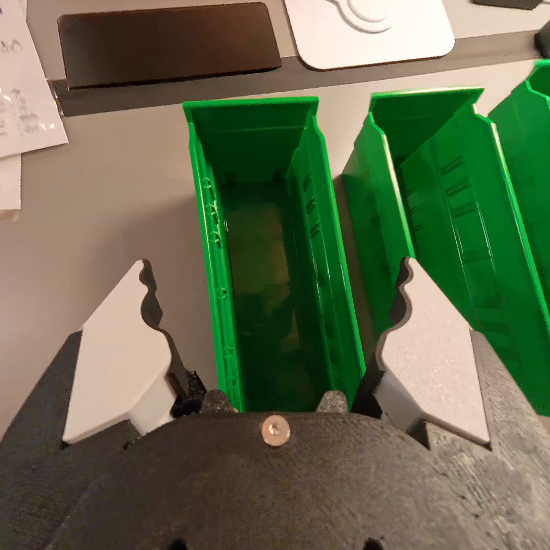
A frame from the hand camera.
point 82,28 vs point 181,456 farther: Point 82,28.
point 243,138 vs point 496,97 farther: Point 496,97.
point 43,208 vs point 446,320 farther: Point 43,208.
lens-to-point 145,204 distance: 261 mm.
straight-line distance point 496,97 to point 446,320: 436 mm.
